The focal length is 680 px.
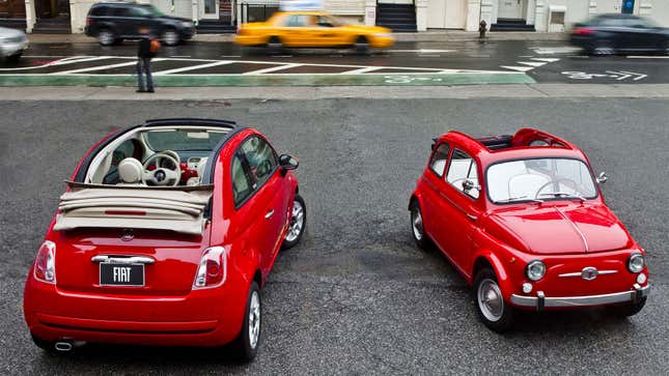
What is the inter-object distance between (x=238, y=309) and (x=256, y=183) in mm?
1697

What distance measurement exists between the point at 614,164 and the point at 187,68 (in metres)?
15.8

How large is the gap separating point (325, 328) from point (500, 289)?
1.66 metres

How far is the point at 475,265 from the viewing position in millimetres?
6645

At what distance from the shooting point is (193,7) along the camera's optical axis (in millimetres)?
37656

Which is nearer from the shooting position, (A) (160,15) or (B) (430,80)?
(B) (430,80)

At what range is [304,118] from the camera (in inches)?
631

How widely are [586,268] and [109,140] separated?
4601 mm

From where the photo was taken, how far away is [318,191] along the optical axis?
1084cm

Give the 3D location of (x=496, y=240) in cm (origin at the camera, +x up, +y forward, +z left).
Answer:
(-50, 637, -153)

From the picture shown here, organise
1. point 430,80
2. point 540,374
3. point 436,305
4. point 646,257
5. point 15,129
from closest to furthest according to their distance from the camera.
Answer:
point 540,374 → point 436,305 → point 646,257 → point 15,129 → point 430,80

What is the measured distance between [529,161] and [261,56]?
21302 millimetres

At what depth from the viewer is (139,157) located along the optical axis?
23.3ft

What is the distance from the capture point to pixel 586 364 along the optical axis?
5.80 meters

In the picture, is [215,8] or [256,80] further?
[215,8]

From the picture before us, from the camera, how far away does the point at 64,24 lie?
3659 centimetres

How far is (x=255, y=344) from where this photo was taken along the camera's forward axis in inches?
229

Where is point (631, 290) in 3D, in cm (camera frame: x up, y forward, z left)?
(-92, 602, -265)

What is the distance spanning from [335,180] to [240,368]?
5994mm

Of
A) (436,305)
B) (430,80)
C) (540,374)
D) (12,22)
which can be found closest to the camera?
(540,374)

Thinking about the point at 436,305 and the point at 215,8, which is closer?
the point at 436,305

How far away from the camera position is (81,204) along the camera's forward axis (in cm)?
545

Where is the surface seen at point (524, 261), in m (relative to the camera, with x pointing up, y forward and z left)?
(-0.65, 5.93, -1.67)
